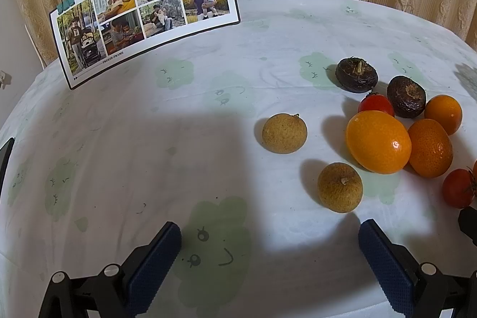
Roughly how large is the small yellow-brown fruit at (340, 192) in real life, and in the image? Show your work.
True span ≈ 2.7 cm
Edges: (340, 162), (340, 212)
Span in pixels = 212 - 162 = 50 px
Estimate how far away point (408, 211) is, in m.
0.117
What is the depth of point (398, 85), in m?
0.160
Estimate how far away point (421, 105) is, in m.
0.154
